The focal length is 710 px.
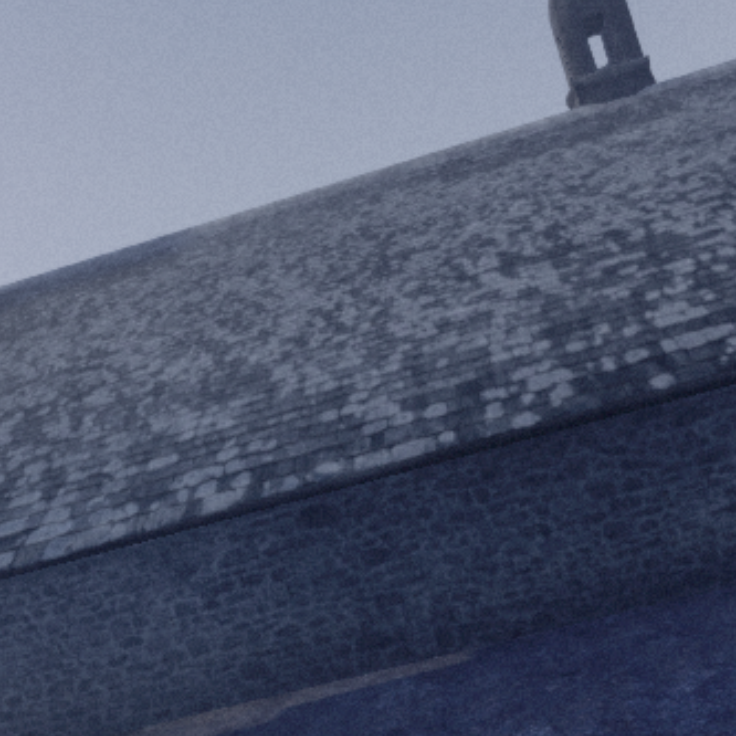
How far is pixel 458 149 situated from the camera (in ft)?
54.5

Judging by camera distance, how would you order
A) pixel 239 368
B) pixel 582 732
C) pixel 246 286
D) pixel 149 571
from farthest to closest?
1. pixel 246 286
2. pixel 239 368
3. pixel 149 571
4. pixel 582 732

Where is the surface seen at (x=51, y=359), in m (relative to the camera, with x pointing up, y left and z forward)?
(0.25, 6.64, 15.83)

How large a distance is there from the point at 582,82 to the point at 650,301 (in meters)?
7.72

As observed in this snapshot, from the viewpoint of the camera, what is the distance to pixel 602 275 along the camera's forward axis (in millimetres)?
11766

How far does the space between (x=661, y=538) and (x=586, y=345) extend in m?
2.99

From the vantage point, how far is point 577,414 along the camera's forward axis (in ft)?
32.4

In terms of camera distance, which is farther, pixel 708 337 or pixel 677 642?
pixel 708 337

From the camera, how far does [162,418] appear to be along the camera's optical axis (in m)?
13.1

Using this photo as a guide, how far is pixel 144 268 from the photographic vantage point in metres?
17.6

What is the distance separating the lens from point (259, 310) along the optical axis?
571 inches

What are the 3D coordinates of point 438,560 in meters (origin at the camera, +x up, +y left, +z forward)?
(-2.80, -1.09, 10.58)

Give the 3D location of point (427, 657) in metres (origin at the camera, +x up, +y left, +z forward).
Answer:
(-4.21, -0.93, 10.65)

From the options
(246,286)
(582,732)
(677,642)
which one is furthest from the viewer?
(246,286)

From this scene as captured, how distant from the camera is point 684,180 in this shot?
13.0 m

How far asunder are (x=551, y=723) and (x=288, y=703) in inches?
170

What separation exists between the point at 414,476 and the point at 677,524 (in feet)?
12.5

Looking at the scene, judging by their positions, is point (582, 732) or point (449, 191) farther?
point (449, 191)

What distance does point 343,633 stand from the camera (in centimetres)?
1091

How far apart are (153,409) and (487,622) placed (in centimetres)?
698

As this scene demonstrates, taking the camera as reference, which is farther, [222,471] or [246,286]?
[246,286]

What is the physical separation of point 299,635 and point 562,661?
3.99 metres

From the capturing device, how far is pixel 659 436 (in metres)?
9.84
